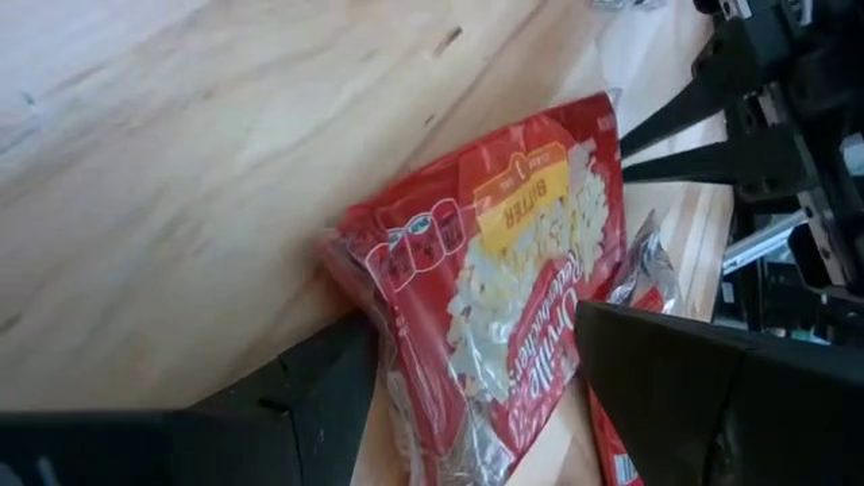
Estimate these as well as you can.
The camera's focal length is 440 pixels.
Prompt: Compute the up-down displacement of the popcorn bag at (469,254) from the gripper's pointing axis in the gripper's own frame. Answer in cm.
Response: 1.3 up

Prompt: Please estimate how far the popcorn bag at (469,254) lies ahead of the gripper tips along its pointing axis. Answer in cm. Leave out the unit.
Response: 1.4

